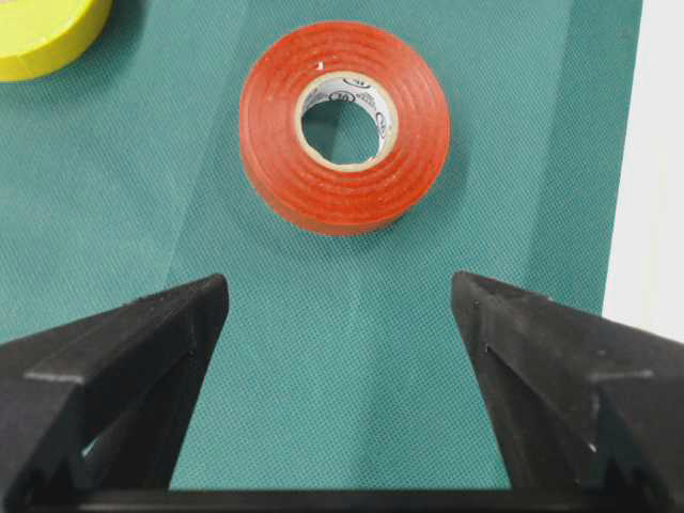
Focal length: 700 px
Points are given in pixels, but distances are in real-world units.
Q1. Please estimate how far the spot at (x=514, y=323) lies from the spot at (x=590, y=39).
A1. About 20.6 cm, straight-line.

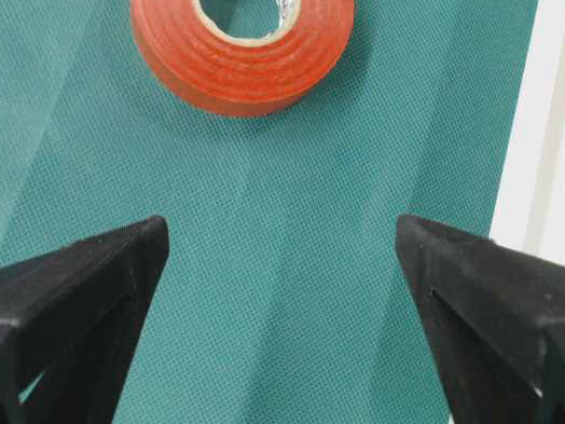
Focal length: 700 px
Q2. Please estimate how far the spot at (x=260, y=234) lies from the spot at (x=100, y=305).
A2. About 12.2 cm, straight-line.

